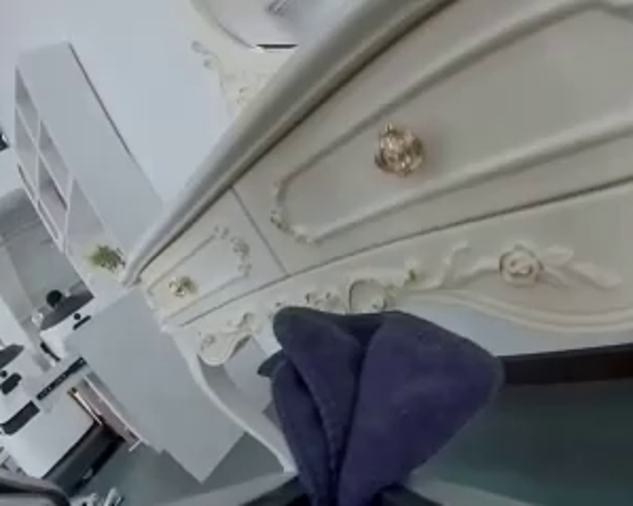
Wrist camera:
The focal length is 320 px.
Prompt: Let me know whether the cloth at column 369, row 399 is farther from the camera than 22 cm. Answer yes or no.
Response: no

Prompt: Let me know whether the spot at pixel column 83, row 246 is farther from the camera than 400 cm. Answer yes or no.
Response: no

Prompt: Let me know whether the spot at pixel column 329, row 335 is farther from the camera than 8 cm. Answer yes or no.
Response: yes

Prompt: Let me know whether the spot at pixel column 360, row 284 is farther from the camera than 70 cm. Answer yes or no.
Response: no

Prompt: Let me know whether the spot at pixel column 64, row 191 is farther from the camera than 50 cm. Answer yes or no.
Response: yes

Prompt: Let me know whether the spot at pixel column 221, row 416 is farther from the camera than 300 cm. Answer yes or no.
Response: no

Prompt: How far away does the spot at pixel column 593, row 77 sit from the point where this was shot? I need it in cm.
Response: 12.0 cm or so.

